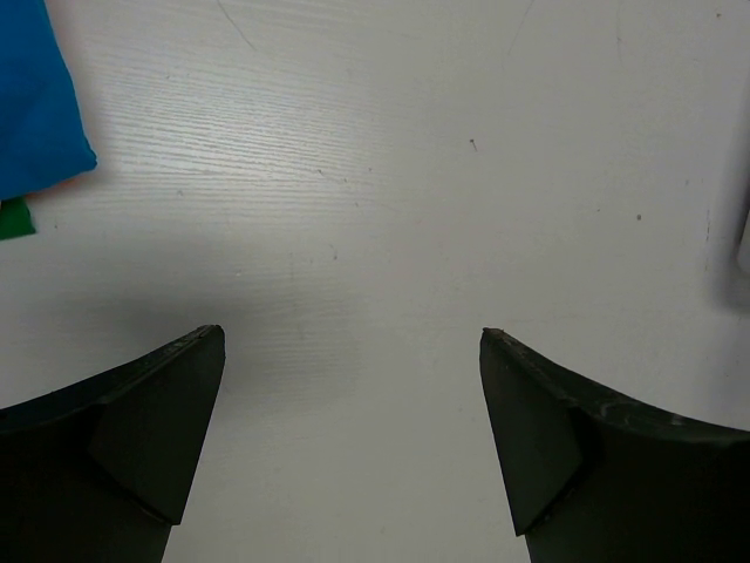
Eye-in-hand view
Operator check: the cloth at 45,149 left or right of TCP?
Left.

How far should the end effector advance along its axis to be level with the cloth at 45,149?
About 3.6 in.

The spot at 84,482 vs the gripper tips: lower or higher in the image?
Lower.

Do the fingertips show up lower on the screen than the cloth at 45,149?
Yes.

